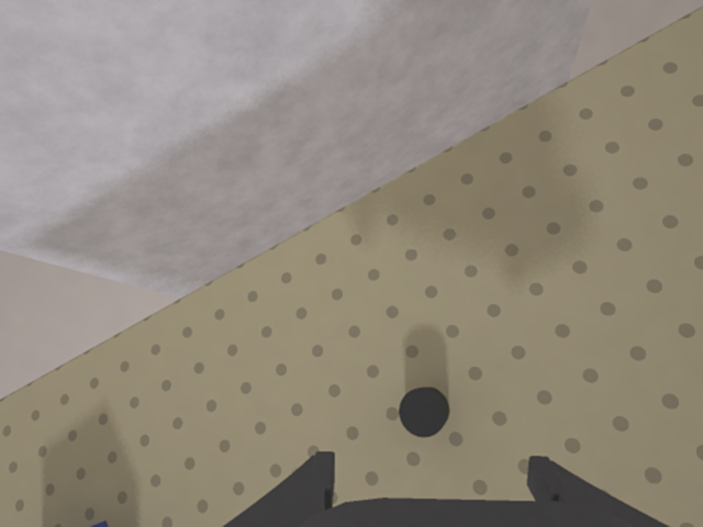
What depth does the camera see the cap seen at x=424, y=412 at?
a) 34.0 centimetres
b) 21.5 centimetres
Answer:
b
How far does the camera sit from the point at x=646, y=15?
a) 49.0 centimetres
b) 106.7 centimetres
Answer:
b
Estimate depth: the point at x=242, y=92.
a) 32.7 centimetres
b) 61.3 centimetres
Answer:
b
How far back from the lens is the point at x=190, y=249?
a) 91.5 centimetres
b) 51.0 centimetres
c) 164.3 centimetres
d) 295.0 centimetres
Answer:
a
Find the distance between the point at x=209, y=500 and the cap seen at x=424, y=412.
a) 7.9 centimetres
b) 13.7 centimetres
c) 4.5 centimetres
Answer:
b
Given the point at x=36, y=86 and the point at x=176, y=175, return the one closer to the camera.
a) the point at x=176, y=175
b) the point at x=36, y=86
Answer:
b
